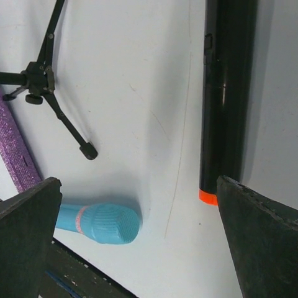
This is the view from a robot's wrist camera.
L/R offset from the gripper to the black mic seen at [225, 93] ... right: 6.4cm
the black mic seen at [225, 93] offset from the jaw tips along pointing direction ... 7.6cm
